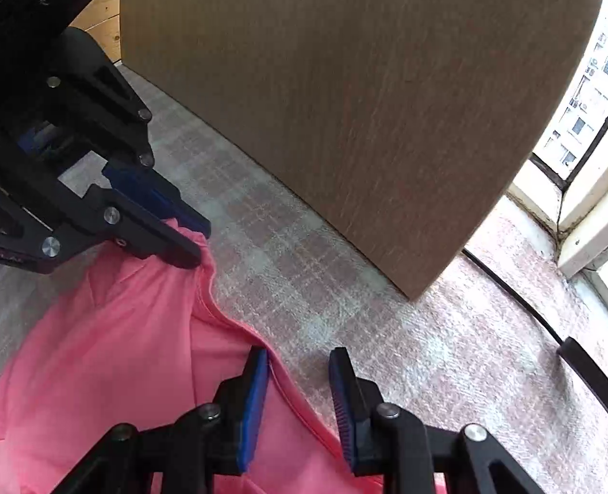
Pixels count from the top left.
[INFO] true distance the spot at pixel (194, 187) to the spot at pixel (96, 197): 3.9 inches
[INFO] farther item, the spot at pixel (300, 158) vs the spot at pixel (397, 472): the spot at pixel (300, 158)
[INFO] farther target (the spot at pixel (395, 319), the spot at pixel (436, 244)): the spot at pixel (395, 319)
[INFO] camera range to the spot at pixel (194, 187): 7.8 inches
